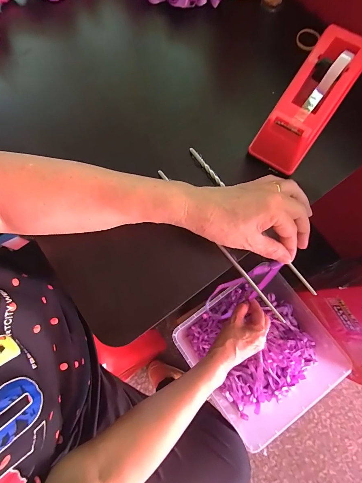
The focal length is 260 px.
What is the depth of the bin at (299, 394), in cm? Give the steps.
Endpoints: (204, 305), (295, 422)
Real size ≈ 36.7 cm
Size in pixels = √((295 - 204)² + (422 - 305)²) = 148 px
Distance from the camera = focal length · real size / size in pixels = 260 · 36.7 / 148 = 64.5 cm
